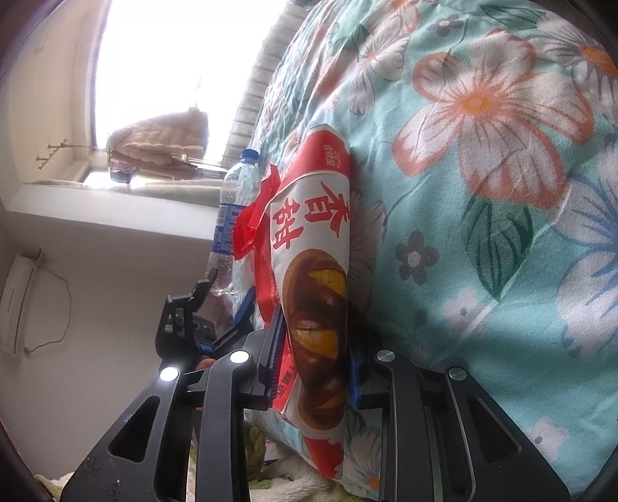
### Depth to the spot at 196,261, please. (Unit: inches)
52.8 inches

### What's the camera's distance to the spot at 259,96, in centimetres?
180.9 centimetres

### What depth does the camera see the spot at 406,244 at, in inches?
4.0 inches

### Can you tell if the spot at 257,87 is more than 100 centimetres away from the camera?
Yes

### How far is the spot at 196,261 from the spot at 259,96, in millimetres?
1589 millimetres

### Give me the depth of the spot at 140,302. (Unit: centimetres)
132.4 centimetres

